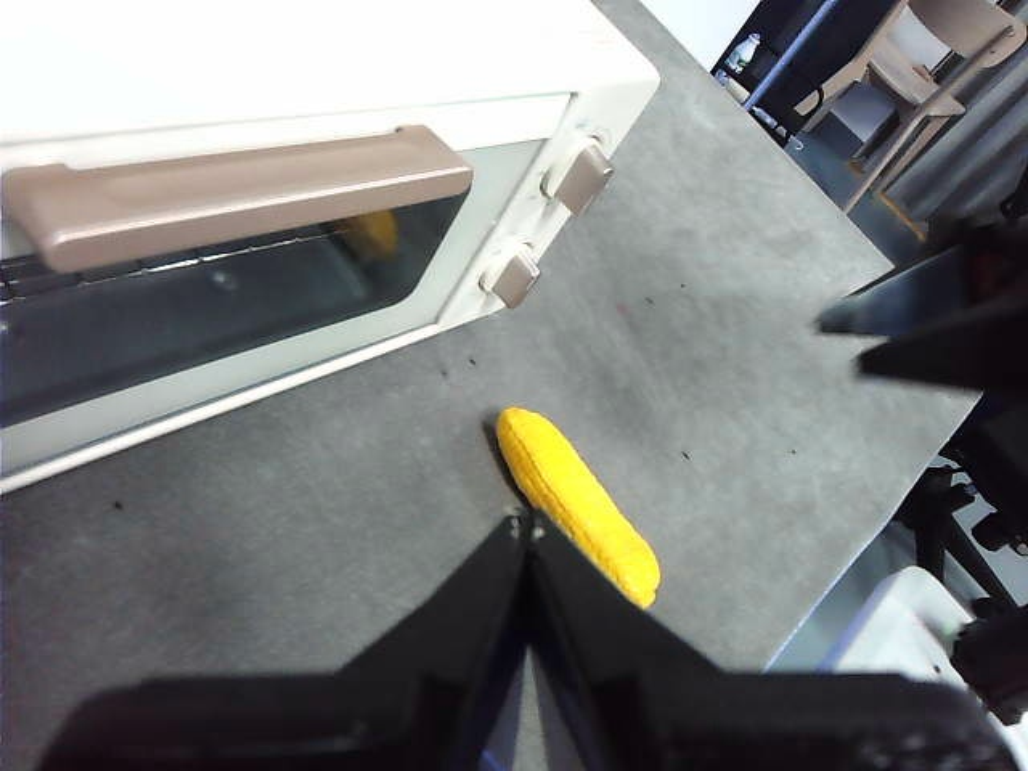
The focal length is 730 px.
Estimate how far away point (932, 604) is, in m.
0.556
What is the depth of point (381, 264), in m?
0.335
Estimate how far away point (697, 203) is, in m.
0.745
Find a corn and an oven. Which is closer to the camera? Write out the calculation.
Corn: pixel (577, 503), depth ≈ 39.7 cm
Oven: pixel (330, 103), depth ≈ 22.1 cm
Comparison: 22.1 < 39.7
Closer: oven
